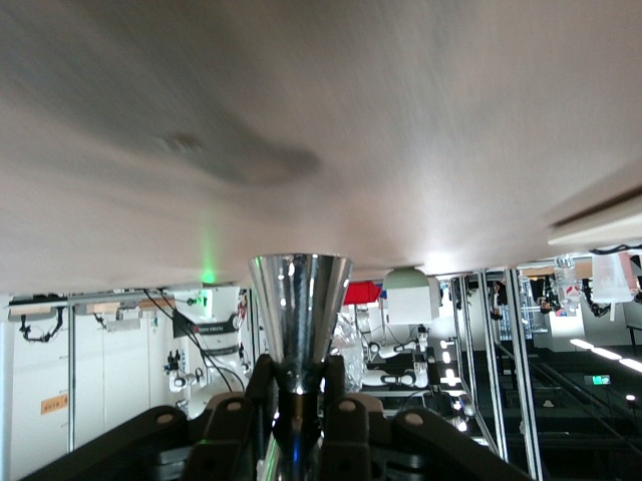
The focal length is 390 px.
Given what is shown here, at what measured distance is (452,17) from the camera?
0.07 m

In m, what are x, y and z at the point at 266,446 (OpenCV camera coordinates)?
(-0.020, 0.070, 0.134)

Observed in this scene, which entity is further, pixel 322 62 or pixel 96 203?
pixel 96 203

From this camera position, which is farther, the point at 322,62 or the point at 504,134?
the point at 504,134

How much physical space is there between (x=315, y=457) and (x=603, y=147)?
152mm

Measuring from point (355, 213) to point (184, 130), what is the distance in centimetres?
14.2

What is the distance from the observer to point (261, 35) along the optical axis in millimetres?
66

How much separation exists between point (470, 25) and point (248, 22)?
1.51 inches

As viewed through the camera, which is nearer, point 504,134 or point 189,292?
point 504,134

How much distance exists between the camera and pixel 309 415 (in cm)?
13.5

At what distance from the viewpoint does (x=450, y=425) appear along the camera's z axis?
10.8cm

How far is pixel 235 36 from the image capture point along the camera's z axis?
66mm

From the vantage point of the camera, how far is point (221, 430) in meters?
0.10

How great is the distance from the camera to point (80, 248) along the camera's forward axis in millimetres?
272

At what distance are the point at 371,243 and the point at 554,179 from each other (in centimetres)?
21.9

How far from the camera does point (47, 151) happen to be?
0.347ft

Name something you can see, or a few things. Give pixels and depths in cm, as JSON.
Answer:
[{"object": "cup", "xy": [300, 302], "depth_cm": 13.4}]

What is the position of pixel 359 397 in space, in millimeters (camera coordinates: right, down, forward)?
(12, 50, 126)
